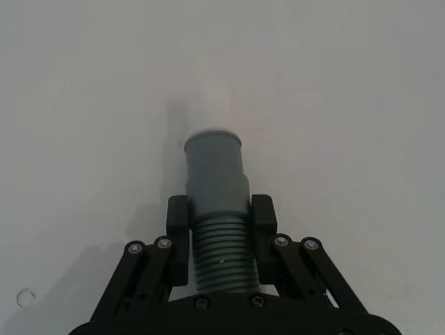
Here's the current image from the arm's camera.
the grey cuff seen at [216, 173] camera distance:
17 cm
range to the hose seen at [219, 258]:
15 cm
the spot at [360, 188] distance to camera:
19 cm
